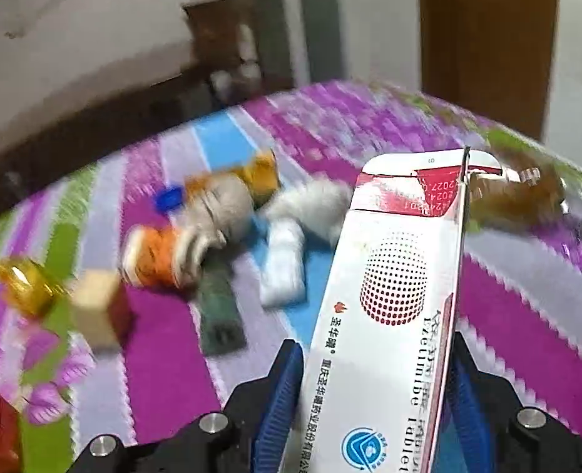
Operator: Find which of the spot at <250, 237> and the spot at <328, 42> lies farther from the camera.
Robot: the spot at <328, 42>
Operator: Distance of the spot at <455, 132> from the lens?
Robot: 42.7cm
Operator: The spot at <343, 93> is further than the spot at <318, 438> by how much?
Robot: 52.2cm
